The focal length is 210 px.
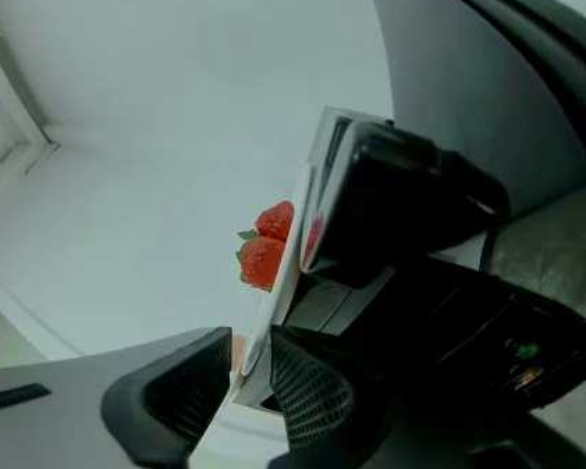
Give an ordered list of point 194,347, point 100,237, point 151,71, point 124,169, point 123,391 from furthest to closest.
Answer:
point 124,169, point 100,237, point 151,71, point 194,347, point 123,391

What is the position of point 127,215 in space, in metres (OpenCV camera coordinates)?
(-0.706, -0.080, 0.727)

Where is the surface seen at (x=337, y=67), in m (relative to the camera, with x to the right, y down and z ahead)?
(0.146, -0.470, 0.508)

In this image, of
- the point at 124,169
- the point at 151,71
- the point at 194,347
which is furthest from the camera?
the point at 124,169

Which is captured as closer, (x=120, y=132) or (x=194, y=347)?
(x=194, y=347)

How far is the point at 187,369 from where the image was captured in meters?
0.066

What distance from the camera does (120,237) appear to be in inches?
26.87

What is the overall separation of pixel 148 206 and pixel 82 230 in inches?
13.46

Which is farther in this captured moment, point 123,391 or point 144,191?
point 144,191

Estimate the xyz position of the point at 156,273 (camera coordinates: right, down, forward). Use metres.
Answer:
(-0.493, 0.150, 0.662)

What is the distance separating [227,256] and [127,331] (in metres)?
0.458

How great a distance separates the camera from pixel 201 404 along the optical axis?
0.240ft

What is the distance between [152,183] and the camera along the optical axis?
0.815 metres

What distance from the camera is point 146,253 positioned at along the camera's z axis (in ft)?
2.236

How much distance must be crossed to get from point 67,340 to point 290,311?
95.8 centimetres

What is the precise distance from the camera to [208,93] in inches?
23.77

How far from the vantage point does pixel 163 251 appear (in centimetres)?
70.1

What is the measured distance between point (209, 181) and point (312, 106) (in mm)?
535

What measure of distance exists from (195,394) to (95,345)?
2.770ft

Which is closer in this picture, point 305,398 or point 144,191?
point 305,398

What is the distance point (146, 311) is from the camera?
0.602 metres

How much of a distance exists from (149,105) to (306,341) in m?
0.981

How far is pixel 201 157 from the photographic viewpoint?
2.779 ft
